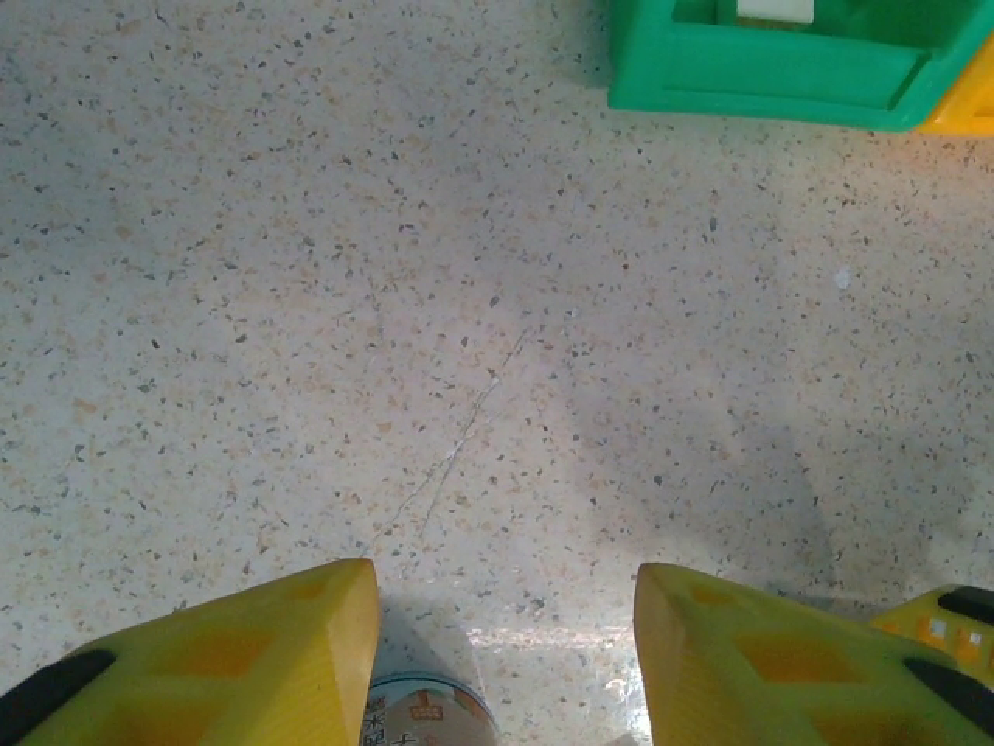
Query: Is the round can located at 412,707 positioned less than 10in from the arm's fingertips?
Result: yes
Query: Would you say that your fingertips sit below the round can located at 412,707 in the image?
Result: no
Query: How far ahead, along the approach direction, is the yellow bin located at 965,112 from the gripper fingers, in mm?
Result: 173mm
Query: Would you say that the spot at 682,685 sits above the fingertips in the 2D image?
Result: no
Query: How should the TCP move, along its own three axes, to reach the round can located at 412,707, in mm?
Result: left by 32mm, down by 125mm and forward by 65mm
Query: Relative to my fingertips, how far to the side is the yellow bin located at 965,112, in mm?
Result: right by 166mm
